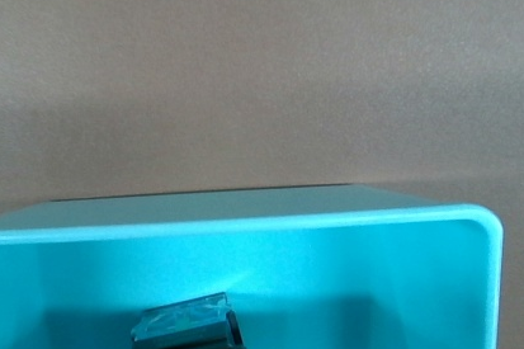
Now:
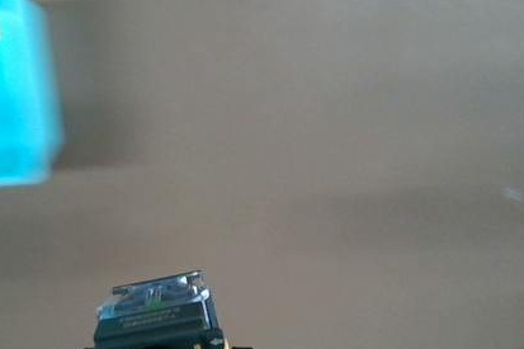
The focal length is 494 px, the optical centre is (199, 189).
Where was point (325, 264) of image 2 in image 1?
out of view
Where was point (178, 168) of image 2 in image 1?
out of view
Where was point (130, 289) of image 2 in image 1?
moved
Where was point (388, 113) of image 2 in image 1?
out of view
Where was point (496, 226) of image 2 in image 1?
out of view
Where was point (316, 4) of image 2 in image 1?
out of view
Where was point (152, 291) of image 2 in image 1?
moved
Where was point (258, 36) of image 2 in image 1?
out of view
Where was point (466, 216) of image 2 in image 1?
out of view
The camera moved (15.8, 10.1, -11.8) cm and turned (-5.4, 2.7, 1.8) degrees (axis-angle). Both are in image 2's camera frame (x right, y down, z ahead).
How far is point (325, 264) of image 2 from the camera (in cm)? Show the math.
Same point in image 1: out of view, so can't triangulate
Estimated depth ≈ 36.4 cm
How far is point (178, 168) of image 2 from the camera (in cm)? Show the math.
Same point in image 1: out of view, so can't triangulate
Estimated depth ≈ 34.0 cm
